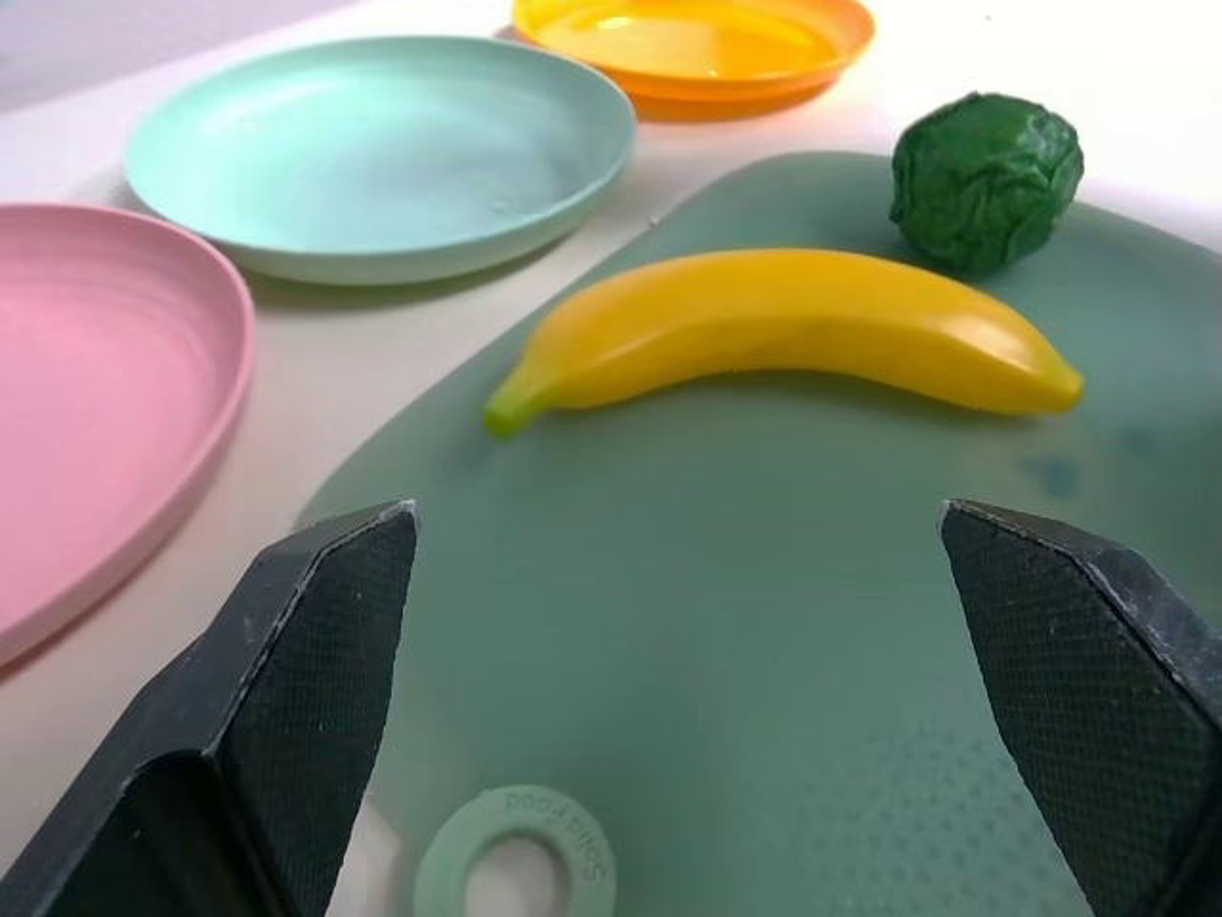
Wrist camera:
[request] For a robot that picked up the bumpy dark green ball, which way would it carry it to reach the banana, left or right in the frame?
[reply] left
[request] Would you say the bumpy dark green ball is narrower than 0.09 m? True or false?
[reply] true
